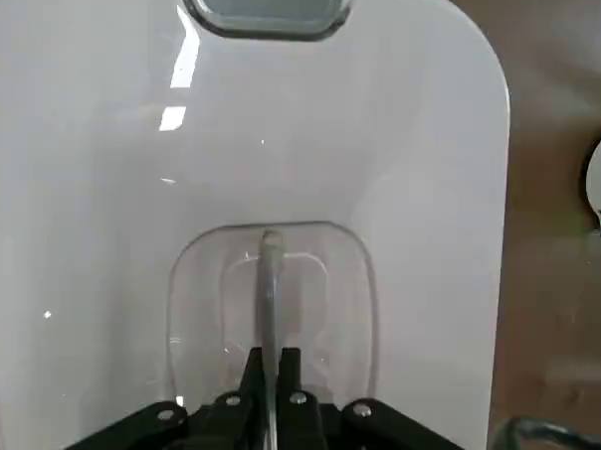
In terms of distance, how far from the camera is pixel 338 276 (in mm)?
178

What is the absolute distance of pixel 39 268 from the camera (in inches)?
5.74

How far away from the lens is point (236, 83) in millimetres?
154

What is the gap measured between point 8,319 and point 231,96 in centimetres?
12.1

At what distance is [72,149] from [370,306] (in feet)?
0.467

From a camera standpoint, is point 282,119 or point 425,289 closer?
point 282,119

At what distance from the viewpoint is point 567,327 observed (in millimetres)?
596

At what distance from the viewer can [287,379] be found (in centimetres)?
12.2

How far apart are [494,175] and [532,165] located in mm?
412

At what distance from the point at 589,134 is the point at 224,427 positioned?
2.065 feet

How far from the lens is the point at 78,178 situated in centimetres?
14.7

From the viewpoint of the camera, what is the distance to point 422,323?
7.32 inches

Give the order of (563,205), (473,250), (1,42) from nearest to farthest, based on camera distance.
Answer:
(1,42) < (473,250) < (563,205)

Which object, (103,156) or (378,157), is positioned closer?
(103,156)

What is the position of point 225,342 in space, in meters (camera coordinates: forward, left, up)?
(0.170, 0.033, -0.052)

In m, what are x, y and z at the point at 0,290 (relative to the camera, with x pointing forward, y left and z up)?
(0.142, 0.112, -0.025)

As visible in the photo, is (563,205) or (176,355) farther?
(563,205)

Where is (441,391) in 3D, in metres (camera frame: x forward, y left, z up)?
(0.192, -0.071, -0.084)

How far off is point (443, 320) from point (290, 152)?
11.0 centimetres

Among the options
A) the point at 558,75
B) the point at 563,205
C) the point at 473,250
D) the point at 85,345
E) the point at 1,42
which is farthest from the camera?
the point at 563,205

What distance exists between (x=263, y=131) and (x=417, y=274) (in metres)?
0.097

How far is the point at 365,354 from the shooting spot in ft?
0.602

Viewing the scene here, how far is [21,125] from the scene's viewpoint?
0.448ft
